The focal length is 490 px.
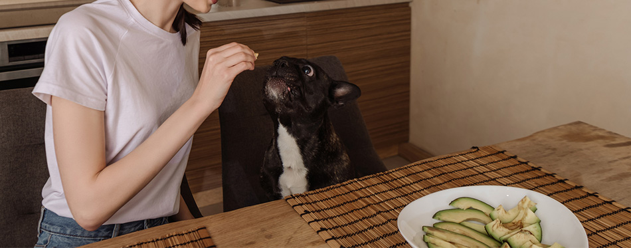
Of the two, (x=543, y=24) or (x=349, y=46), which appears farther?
(x=349, y=46)

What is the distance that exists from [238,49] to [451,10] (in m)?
1.94

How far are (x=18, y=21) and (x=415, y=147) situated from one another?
87.1 inches

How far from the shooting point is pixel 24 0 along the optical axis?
232 centimetres

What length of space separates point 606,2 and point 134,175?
177 cm

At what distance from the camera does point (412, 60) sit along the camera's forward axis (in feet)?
9.72

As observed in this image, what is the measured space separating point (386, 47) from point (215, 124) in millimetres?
1083

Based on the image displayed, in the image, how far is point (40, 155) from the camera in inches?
44.8

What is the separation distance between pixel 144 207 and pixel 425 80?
2115 millimetres

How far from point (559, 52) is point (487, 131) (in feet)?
1.90

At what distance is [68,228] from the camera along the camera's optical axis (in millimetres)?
1018

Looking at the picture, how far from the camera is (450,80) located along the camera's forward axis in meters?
2.70

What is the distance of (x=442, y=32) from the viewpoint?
106 inches

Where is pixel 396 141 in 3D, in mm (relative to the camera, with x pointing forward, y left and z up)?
(3113, -509, -113)

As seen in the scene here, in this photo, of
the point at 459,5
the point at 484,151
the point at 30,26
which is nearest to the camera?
the point at 484,151

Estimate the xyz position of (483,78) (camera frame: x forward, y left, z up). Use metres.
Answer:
(2.47, -0.84, 0.23)

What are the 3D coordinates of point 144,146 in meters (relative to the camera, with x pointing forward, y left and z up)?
(0.91, 0.32, -0.04)

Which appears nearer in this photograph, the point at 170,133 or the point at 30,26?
the point at 170,133

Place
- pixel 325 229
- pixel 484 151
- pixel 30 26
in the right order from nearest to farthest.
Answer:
pixel 325 229 → pixel 484 151 → pixel 30 26

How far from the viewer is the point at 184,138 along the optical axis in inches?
36.2

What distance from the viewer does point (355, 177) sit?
1.31 metres

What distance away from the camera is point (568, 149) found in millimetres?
1129

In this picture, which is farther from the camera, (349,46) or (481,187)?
(349,46)
